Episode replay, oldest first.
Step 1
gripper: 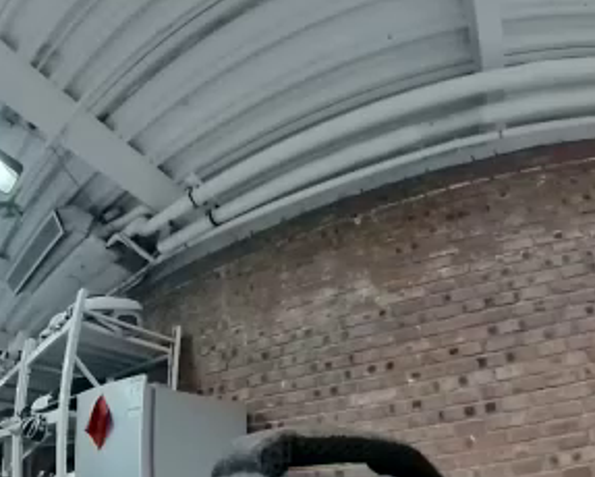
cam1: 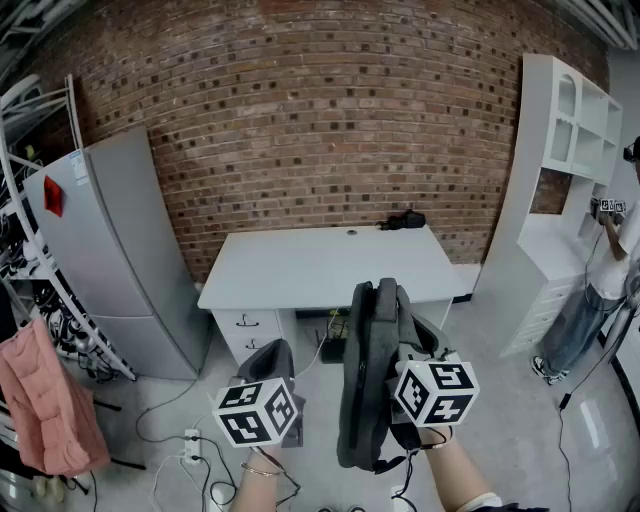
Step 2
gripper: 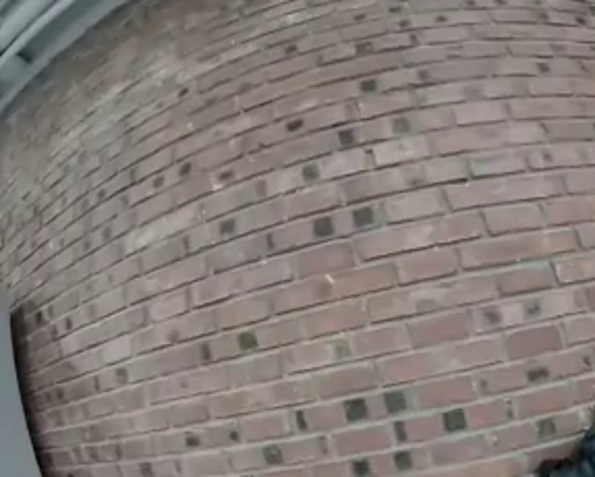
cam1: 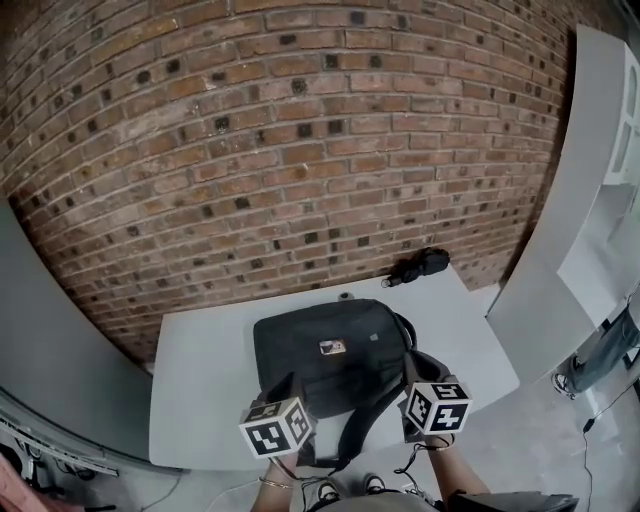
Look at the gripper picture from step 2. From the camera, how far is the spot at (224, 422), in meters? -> approx. 0.58 m
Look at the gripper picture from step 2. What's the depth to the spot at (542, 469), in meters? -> approx. 0.32 m
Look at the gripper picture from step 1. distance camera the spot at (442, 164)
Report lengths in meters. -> approx. 1.59 m
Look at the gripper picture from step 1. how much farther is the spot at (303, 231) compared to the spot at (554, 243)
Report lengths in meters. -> approx. 0.79 m
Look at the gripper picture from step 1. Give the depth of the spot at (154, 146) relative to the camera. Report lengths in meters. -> approx. 2.06 m
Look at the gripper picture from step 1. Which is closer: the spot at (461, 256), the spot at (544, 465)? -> the spot at (544, 465)
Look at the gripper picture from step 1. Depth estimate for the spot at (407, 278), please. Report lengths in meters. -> approx. 1.32 m
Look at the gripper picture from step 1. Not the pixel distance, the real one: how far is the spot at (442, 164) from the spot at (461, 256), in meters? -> approx. 0.58 m
